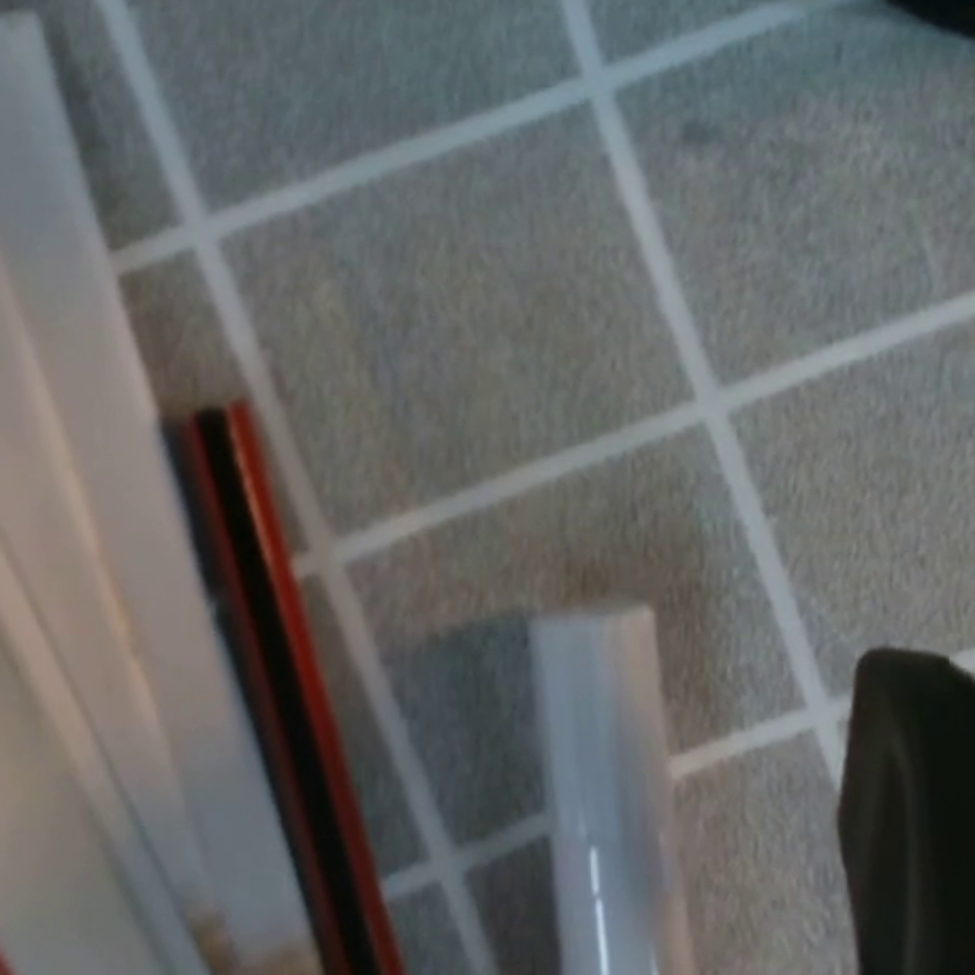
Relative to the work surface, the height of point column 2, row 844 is 1.9cm.
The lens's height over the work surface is 14.8cm.
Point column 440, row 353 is 0.0cm above the work surface.
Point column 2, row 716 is 1.8cm above the work surface.
